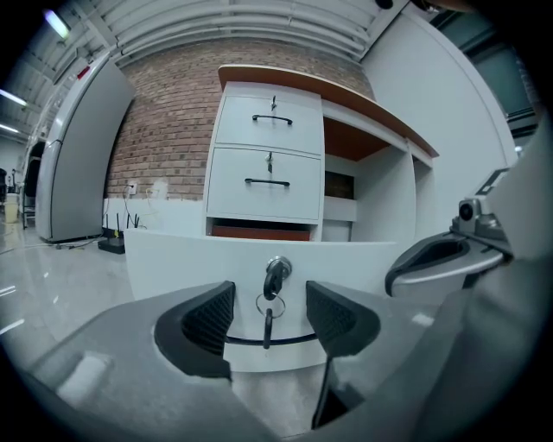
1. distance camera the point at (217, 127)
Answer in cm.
That's 30.7cm.
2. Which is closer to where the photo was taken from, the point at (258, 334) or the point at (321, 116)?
The point at (258, 334) is closest.
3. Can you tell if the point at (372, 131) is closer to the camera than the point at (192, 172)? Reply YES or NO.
YES
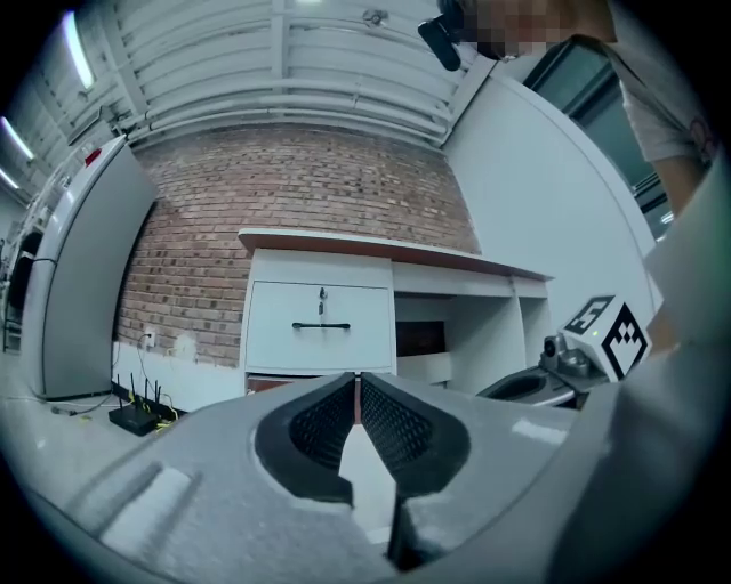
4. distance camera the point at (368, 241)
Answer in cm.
That's 35.2cm.
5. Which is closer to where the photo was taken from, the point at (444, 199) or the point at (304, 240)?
The point at (304, 240) is closest.
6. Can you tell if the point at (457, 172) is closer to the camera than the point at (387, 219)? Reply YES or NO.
NO
